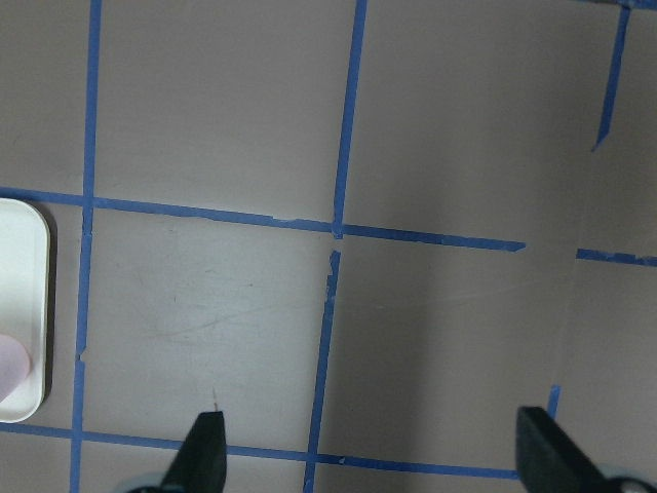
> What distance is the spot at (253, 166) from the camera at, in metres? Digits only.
0.456
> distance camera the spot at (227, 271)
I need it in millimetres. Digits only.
468
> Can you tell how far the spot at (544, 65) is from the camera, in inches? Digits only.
17.7
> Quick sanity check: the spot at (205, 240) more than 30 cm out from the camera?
Yes
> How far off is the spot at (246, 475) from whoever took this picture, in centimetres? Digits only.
49.4
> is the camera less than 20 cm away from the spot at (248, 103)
No
